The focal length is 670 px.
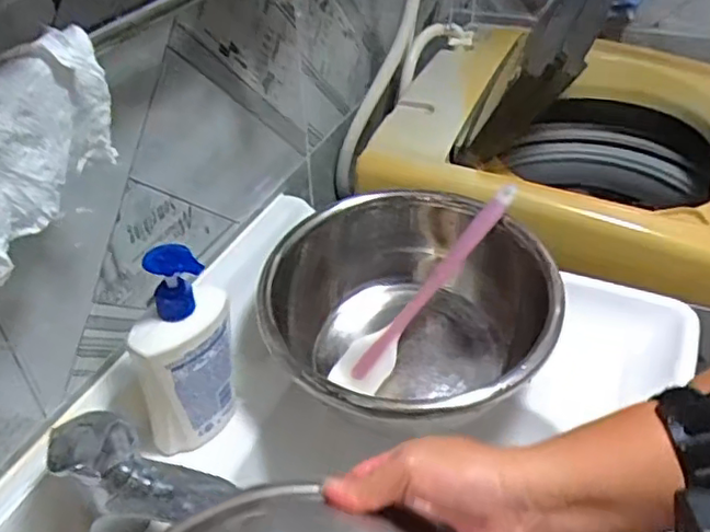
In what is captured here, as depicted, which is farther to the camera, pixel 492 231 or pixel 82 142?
pixel 492 231

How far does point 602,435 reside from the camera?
36.4 centimetres

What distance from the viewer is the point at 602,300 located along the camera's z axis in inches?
27.36

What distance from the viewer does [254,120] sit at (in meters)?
0.725

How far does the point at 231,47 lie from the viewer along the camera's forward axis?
2.163 ft

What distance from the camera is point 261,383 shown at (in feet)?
2.178

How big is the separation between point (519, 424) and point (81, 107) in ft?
1.599

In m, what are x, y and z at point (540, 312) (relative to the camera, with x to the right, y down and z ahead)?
(0.189, 0.047, 0.684)

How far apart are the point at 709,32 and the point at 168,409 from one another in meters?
1.059

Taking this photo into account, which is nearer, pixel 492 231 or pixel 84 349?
pixel 84 349

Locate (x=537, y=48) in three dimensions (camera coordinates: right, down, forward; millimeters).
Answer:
(316, -377, 1164)

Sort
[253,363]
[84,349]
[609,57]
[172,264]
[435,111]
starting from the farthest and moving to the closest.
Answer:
1. [609,57]
2. [435,111]
3. [253,363]
4. [84,349]
5. [172,264]

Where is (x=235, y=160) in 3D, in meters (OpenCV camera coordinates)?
(-0.123, -0.109, 0.691)

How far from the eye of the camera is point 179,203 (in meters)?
0.640

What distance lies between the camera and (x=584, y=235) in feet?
2.479

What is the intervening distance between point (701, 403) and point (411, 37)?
75.9 cm

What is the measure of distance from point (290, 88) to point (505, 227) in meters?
0.309

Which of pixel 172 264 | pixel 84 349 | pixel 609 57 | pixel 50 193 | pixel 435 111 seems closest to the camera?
pixel 50 193

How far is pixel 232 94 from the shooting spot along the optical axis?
0.674 metres

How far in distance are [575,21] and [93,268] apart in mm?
922

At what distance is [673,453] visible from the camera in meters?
0.337

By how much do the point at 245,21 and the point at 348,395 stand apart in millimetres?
389

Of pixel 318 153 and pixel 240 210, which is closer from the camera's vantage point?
pixel 240 210
